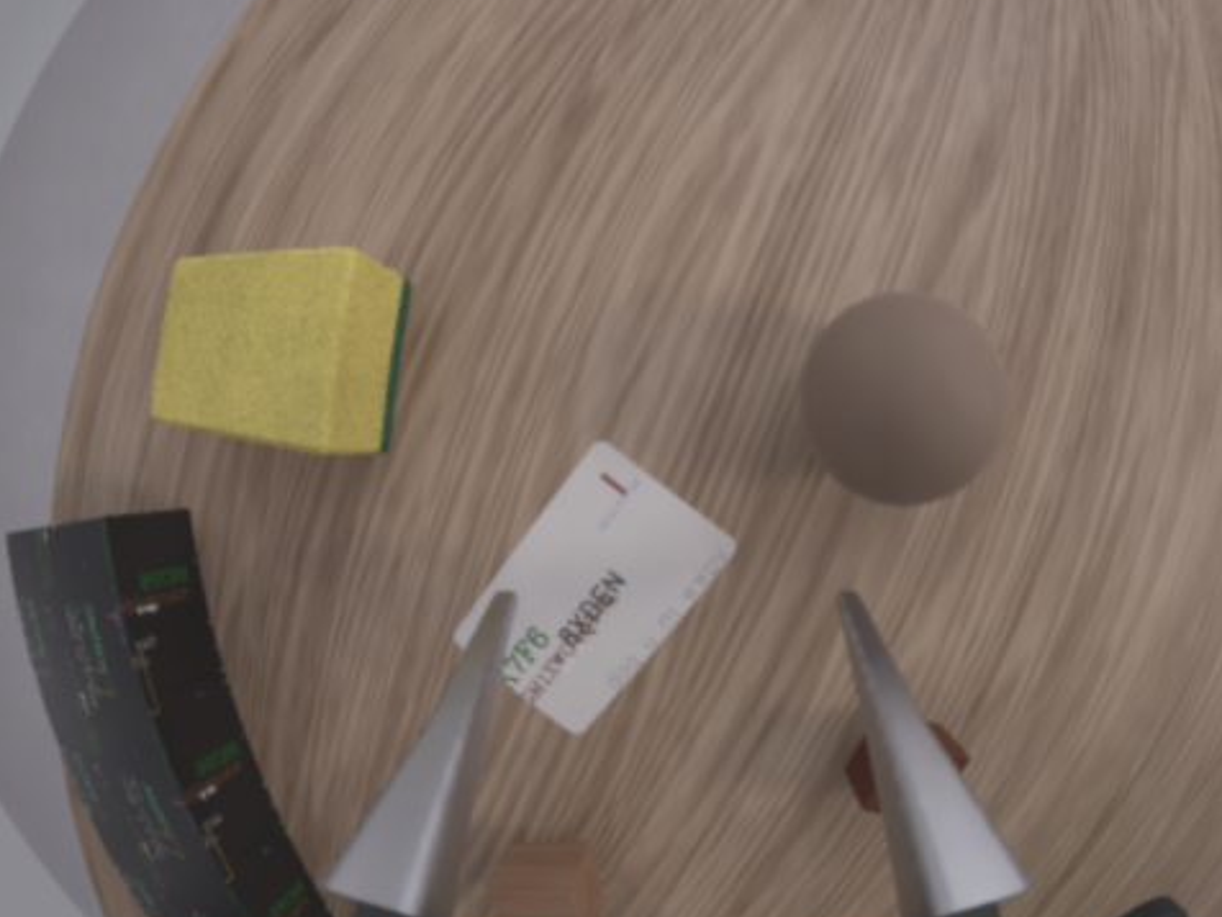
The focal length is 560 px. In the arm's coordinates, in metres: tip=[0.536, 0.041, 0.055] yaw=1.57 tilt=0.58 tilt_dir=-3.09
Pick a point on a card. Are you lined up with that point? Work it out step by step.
Card: pixel (599, 586)
Spot straight below the gripper: (680, 576)
Offset right in the image ≈ -0.025 m
Offset up in the image ≈ -0.004 m
Image right, in the arm's axes = (cos(yaw), sin(yaw)) = (cos(1.57), sin(1.57)) = (0.001, 1.000)
Image up, in the arm's axes = (-sin(yaw), cos(yaw)) = (-1.000, 0.001)
Move = offset right * image right + offset up * image up = -0.025 * (0.001, 1.000) + (-0.004) * (-1.000, 0.001) = (0.004, -0.025) m
New position = tip + move = (0.536, 0.041) + (0.004, -0.025) = (0.540, 0.016) m
Distance to move = sqrt(0.004^2 + (-0.025)^2) = 0.025 m
Lined up (within 0.02 m)? 0.025 >= 0.02, so no
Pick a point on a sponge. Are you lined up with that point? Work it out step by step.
Sponge: pixel (283, 350)
Spot straight below the gripper: (680, 576)
Offset right in the image ≈ -0.116 m
Offset up in the image ≈ 0.066 m
Image right, in the arm's axes = (cos(yaw), sin(yaw)) = (cos(1.57), sin(1.57)) = (0.001, 1.000)
Image up, in the arm's axes = (-sin(yaw), cos(yaw)) = (-1.000, 0.001)
Move = offset right * image right + offset up * image up = -0.116 * (0.001, 1.000) + 0.066 * (-1.000, 0.001) = (-0.066, -0.116) m
New position = tip + move = (0.536, 0.041) + (-0.066, -0.116) = (0.470, -0.075) m
Distance to move = sqrt((-0.066)^2 + (-0.116)^2) = 0.133 m
Lined up (within 0.02 m)? 0.133 >= 0.02, so no
